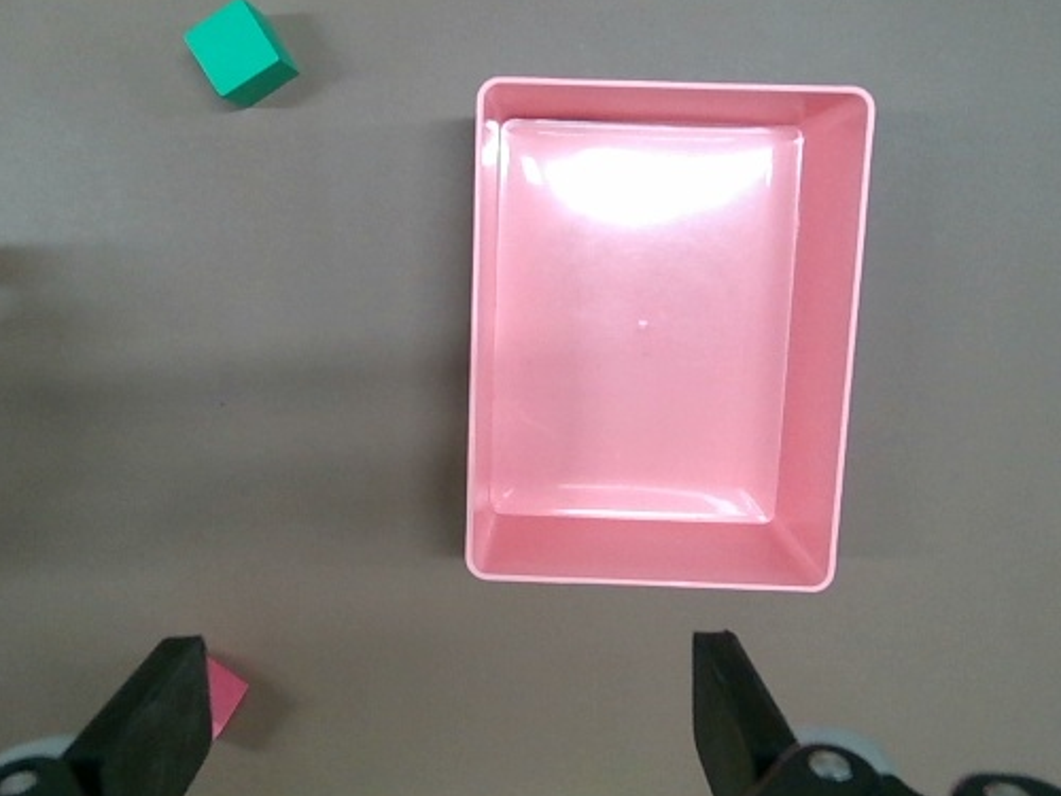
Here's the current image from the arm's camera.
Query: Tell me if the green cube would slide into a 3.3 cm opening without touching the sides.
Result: No.
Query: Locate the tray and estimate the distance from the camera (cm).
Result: (849, 344), 52 cm
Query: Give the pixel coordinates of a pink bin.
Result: (665, 334)
